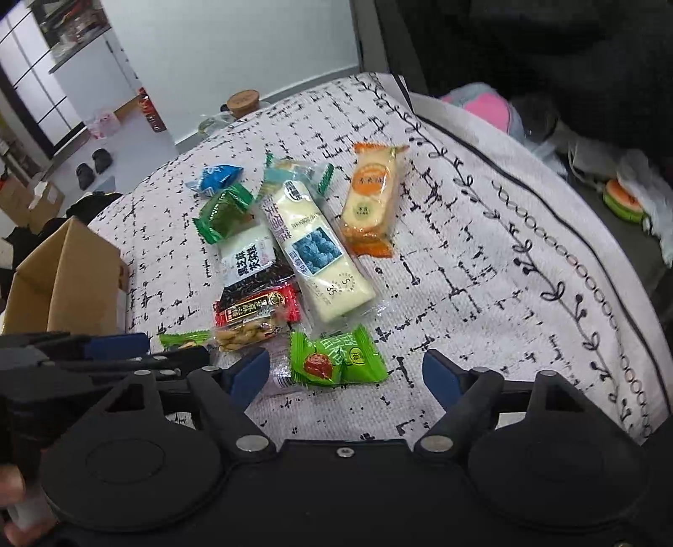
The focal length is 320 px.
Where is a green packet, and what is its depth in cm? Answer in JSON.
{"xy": [349, 357], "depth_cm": 19.5}
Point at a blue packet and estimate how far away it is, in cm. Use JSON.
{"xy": [215, 177], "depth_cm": 30.7}
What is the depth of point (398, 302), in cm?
22.8
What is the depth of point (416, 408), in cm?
18.5
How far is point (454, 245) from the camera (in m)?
0.239
